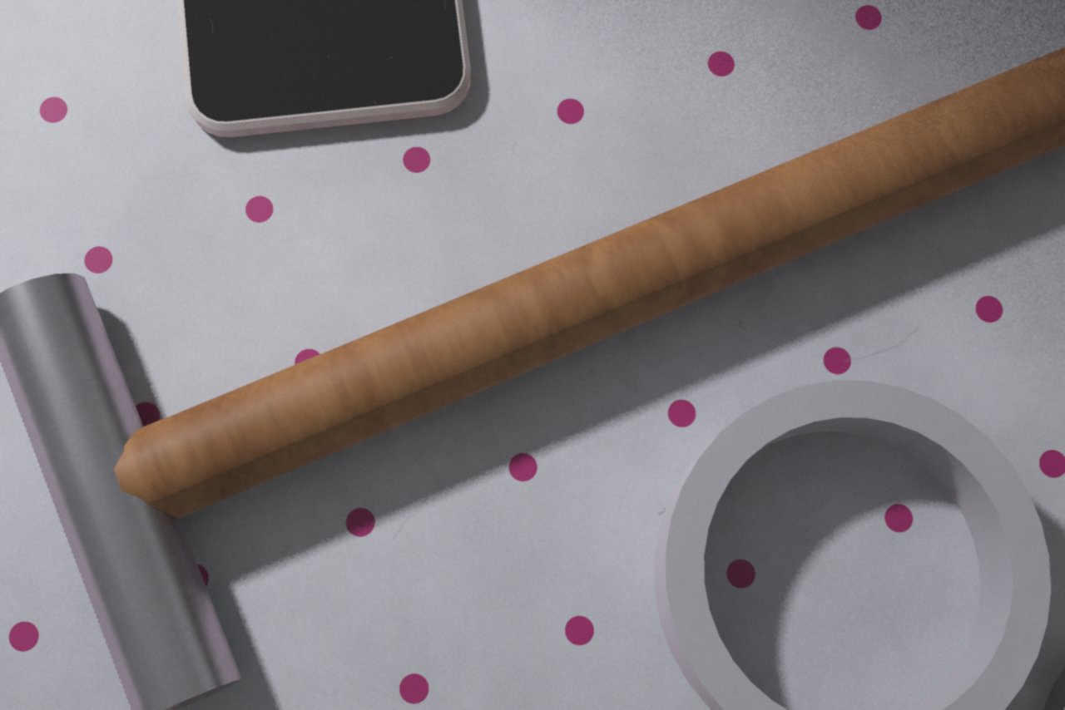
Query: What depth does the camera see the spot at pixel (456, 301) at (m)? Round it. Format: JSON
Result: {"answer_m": 0.38}
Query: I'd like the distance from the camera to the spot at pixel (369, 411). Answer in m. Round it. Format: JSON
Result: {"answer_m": 0.37}
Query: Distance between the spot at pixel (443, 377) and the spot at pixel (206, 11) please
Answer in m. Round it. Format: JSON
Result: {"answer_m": 0.12}
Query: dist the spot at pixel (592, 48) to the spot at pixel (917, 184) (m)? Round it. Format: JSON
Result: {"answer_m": 0.10}
